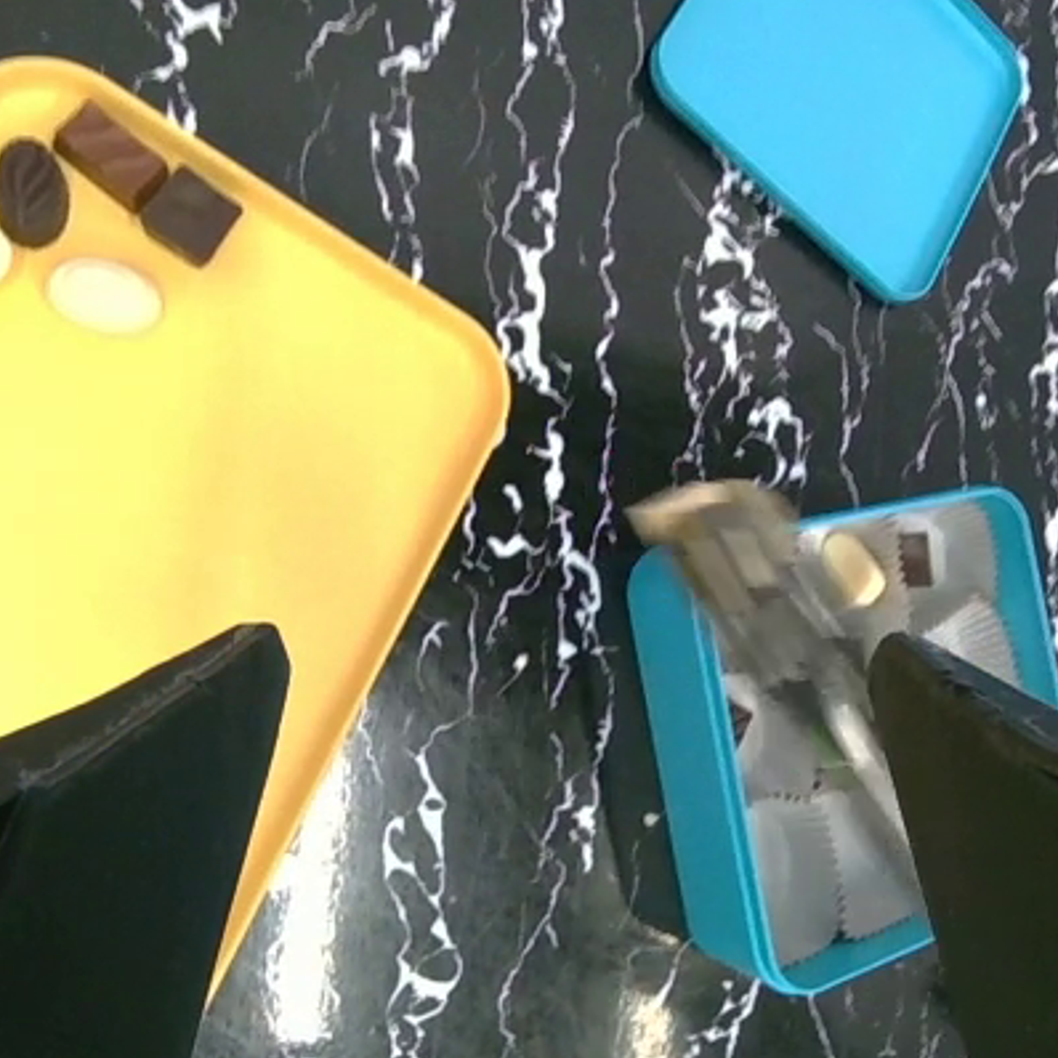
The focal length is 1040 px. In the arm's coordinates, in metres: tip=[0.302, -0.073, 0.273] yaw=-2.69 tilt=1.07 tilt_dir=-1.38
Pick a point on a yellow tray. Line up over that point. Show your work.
Yellow tray: pixel (83, 514)
Where the gripper would land: (273, 665)
Error right in the image: about -0.068 m
Error up in the image: about 0.051 m
Image right, in the arm's axes = (cos(yaw), sin(yaw)) = (cos(-2.69), sin(-2.69)) = (-0.900, -0.436)
Image up, in the arm's axes = (-sin(yaw), cos(yaw)) = (0.436, -0.900)
Move = error right * image right + error up * image up = -0.068 * (-0.900, -0.436) + 0.051 * (0.436, -0.900) = (0.083, -0.016) m
Target = tip + move = (0.302, -0.073) + (0.083, -0.016) = (0.385, -0.089) m
Distance to move = sqrt(0.083^2 + (-0.016)^2) = 0.085 m
Lined up before the move (within 0.02 m)? 0.085 >= 0.02, so no
